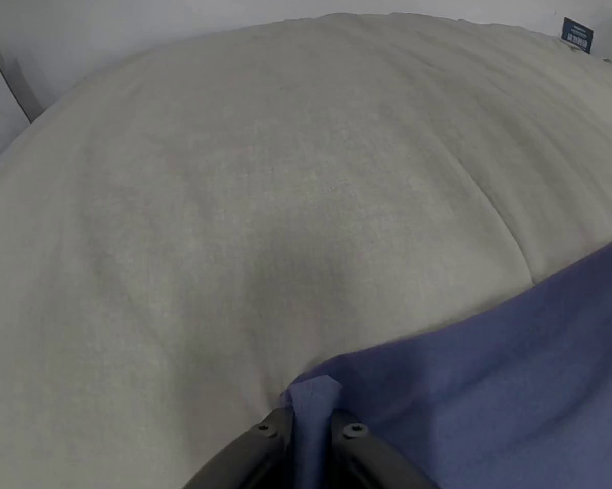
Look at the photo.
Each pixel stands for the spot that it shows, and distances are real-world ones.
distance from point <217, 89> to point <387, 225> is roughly 24.0 cm
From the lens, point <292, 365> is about 10.0 cm away.
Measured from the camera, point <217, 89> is 26.8 cm away.
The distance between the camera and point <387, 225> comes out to 13.4 cm.
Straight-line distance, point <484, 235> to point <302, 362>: 10.4 cm.
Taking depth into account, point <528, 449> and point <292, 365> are 10.2 cm apart.
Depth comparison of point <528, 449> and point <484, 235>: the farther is point <484, 235>.
